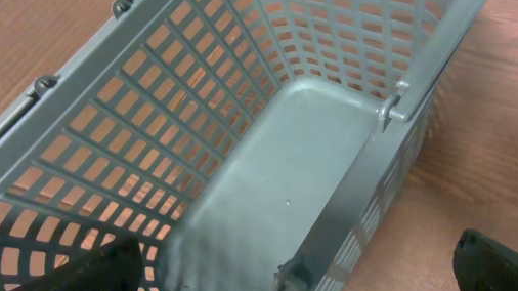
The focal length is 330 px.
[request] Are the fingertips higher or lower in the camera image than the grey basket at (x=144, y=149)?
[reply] lower
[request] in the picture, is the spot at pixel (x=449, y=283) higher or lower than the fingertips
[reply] lower
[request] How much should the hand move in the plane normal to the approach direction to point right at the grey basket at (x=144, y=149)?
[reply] left by 17.4 cm, then down by 11.5 cm
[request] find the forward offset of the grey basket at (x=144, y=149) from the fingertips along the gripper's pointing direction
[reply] about 26.0 cm
